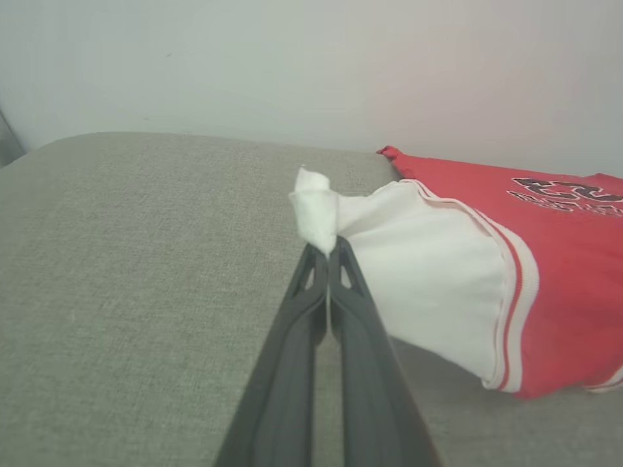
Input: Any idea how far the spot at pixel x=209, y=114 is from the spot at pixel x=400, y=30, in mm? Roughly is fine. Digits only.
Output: 334
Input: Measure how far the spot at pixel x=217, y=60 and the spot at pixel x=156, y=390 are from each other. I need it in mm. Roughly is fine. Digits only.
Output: 480
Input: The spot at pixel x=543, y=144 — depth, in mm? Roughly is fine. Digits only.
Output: 517
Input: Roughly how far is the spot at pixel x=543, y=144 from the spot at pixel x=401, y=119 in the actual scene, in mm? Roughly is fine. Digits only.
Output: 263
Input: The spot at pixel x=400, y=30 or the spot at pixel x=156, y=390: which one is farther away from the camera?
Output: spot at pixel x=400, y=30
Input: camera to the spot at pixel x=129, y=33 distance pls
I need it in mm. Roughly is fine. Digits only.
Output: 481
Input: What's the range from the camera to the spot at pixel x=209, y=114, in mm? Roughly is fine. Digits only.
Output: 552
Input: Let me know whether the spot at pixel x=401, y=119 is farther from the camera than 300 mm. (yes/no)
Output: yes
